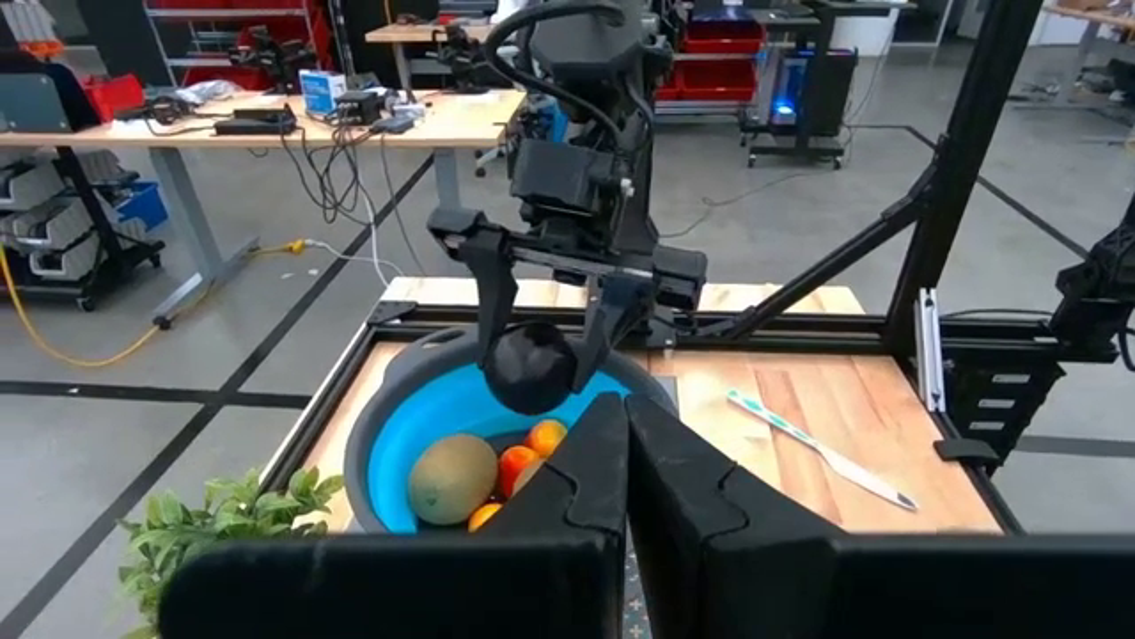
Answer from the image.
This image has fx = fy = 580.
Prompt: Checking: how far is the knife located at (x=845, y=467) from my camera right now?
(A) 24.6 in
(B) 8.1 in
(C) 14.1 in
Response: A

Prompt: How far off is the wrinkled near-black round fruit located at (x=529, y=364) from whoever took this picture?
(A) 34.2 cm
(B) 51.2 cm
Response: A

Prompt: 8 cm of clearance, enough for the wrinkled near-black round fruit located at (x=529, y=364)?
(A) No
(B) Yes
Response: B

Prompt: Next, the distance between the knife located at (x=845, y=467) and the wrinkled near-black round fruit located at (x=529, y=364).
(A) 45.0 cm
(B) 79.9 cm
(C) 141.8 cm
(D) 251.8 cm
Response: A

